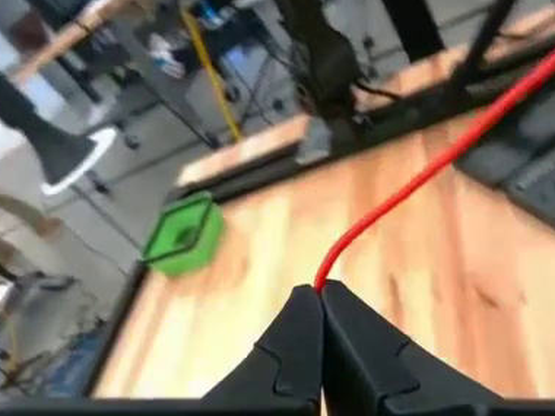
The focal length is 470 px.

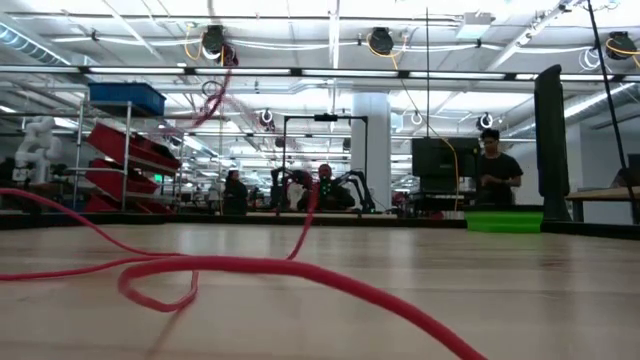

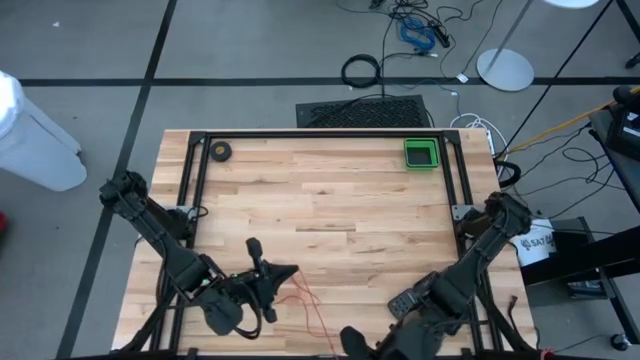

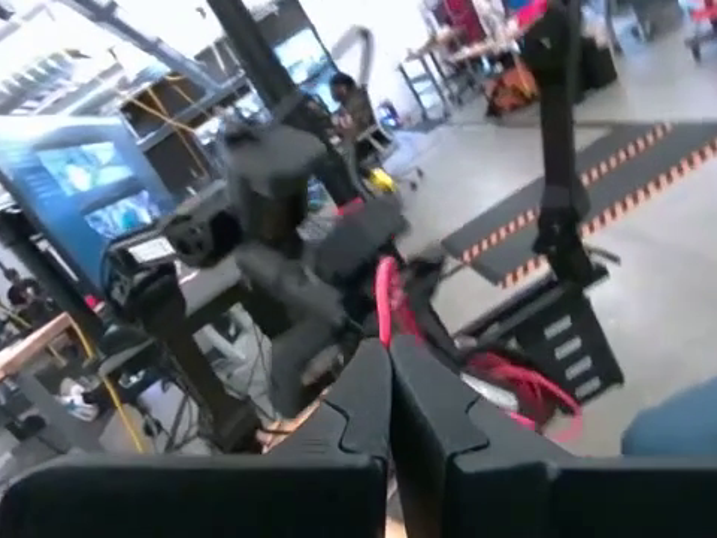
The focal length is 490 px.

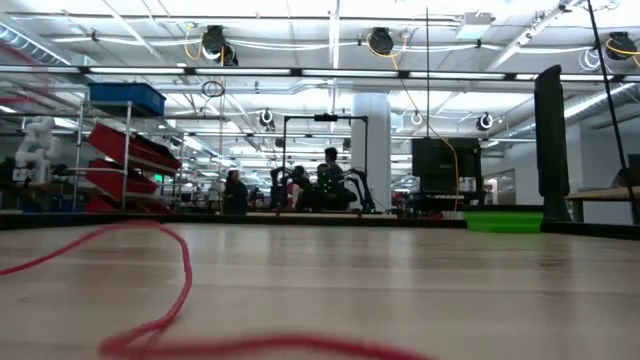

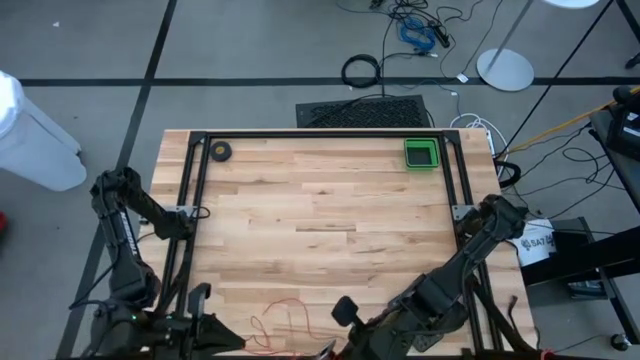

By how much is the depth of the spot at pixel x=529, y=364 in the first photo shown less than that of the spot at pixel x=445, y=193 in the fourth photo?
3.677 m
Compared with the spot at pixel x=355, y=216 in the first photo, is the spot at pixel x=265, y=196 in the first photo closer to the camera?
no
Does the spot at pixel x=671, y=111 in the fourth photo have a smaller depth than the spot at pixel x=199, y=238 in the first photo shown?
no
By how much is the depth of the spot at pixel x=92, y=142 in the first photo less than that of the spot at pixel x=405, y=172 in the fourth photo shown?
2.768 m
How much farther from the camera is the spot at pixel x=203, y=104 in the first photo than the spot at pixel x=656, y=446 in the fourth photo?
2.746 m
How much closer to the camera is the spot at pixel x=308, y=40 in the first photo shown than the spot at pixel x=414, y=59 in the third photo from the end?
4.494 m
